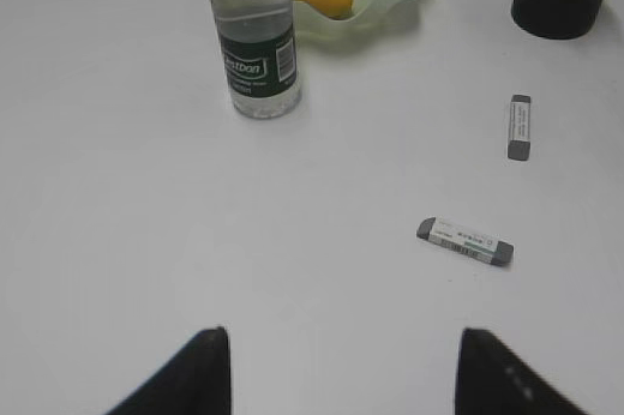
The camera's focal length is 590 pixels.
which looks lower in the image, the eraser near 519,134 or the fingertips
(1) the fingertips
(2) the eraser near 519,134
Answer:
1
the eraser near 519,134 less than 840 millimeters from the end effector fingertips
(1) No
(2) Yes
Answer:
2
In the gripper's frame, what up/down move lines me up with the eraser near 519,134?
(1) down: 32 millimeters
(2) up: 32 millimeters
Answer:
1
